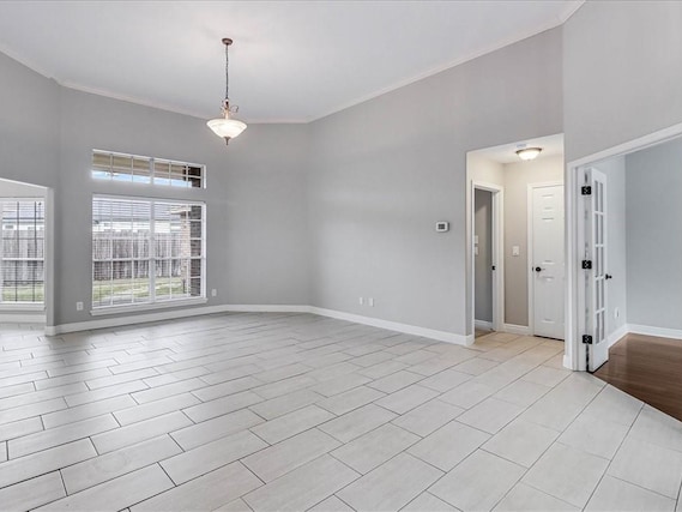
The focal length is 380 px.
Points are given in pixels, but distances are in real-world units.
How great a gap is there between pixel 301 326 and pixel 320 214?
2177 mm

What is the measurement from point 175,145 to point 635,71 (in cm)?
642

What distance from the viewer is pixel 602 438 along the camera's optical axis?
2694 mm

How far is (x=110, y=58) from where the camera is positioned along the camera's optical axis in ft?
15.5

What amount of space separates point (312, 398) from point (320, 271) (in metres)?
3.93

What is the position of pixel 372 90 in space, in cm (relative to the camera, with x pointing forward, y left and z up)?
(593, -48, 259)

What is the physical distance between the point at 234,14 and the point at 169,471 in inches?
163

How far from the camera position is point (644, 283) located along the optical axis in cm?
586

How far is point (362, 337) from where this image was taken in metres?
5.41

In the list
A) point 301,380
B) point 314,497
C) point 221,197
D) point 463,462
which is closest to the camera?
point 314,497

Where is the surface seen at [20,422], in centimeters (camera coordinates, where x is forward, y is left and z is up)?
(274, 242, -126)

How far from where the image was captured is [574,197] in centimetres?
404

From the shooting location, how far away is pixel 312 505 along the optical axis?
1926mm

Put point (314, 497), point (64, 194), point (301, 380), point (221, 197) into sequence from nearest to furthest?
1. point (314, 497)
2. point (301, 380)
3. point (64, 194)
4. point (221, 197)

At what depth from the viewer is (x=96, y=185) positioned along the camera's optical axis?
230 inches

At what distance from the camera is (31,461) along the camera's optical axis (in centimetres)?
225

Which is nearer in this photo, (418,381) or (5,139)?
(418,381)

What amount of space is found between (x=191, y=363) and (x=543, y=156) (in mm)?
5396

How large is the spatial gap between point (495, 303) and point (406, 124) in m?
3.08

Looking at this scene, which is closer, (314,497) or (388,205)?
(314,497)

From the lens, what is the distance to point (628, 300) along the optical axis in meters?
6.00

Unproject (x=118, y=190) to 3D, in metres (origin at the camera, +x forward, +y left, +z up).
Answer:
(6.07, 3.69, 1.09)

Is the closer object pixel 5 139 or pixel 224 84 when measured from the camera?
pixel 5 139
